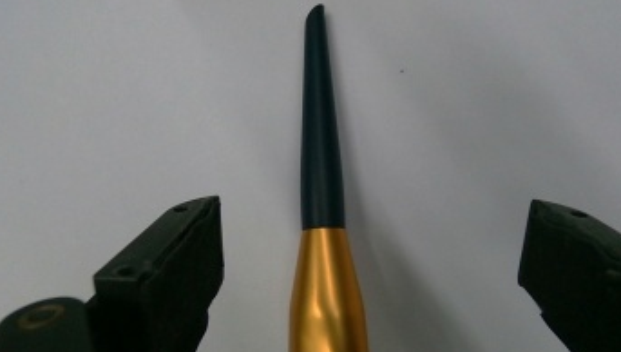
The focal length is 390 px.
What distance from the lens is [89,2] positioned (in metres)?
0.198

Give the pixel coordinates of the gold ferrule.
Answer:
(326, 298)

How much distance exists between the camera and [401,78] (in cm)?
17.0

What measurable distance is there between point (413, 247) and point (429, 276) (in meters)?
0.013

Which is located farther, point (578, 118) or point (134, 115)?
point (134, 115)

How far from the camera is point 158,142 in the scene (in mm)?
178

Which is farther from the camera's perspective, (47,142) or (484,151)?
(47,142)

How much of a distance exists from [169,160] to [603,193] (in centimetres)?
18.1

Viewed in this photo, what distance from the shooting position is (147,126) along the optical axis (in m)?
0.181

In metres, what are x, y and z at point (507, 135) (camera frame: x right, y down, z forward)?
(0.082, -0.017, 0.159)

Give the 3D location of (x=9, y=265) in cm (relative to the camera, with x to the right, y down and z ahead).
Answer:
(-13.0, 3.9, 17.5)

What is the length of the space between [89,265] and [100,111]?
6.9 cm

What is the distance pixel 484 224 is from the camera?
0.153 metres

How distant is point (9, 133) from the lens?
0.619 feet

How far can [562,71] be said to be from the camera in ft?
0.530

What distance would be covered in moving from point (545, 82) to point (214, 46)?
14.6 centimetres

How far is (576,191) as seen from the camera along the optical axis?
0.151m

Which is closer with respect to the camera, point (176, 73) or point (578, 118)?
point (578, 118)
